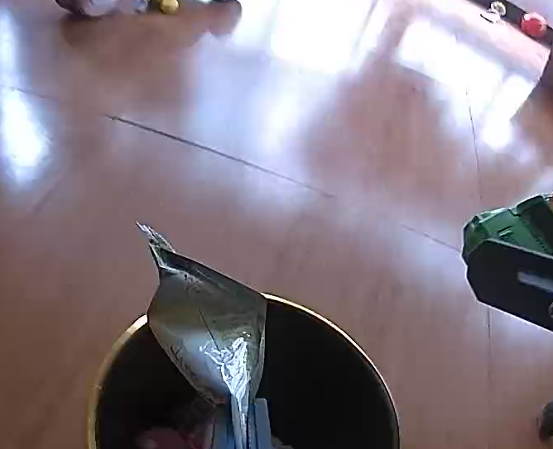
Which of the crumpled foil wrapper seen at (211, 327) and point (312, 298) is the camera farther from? Between the crumpled foil wrapper seen at (211, 327) and point (312, 298), the more distant from the lens is point (312, 298).
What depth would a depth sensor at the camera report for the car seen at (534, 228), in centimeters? Measured from the camera, the car seen at (534, 228) is 15.3 centimeters away.
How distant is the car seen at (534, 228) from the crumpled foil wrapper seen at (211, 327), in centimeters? The actual distance between the crumpled foil wrapper seen at (211, 327) and the car seen at (534, 228) is close to 10.8 centimeters.
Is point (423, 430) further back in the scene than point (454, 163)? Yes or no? No
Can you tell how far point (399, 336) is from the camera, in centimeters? The depth of point (399, 336) is 78.9 centimeters.
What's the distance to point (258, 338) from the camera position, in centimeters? From the lens, point (258, 338) is about 12.2 centimeters away.
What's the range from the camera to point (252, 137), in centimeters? The camera is separated from point (252, 137) by 105.2 centimeters.
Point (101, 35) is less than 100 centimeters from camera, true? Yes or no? No
